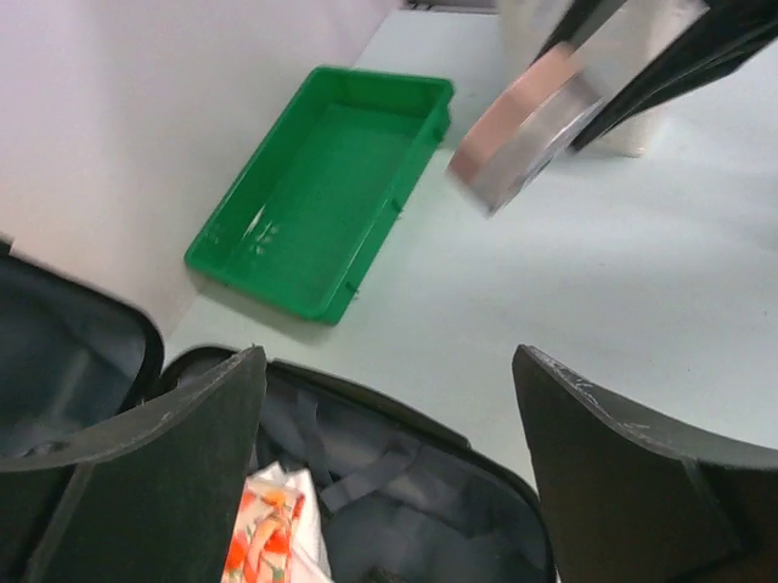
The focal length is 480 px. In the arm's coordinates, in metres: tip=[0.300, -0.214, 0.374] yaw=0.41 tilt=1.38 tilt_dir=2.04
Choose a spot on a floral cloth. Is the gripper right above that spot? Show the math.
Floral cloth: pixel (271, 507)
Going straight down, the gripper lands at: (489, 464)
Offset right in the picture ≈ -0.181 m
Offset up in the picture ≈ -0.024 m
Picture right, in the arm's axes = (cos(yaw), sin(yaw)) = (cos(0.41), sin(0.41)) = (0.917, 0.399)
Picture up, in the arm's axes = (-sin(yaw), cos(yaw)) = (-0.399, 0.917)
Move = offset right × picture right + offset up × picture up = -0.181 × (0.917, 0.399) + (-0.024) × (-0.399, 0.917) = (-0.156, -0.094) m
Target = tip + move = (0.300, -0.214) + (-0.156, -0.094) = (0.144, -0.308) m
Distance to move = √((-0.156)² + (-0.094)²) = 0.182 m
Lined up (within 0.02 m)? 0.182 ≥ 0.02, so no
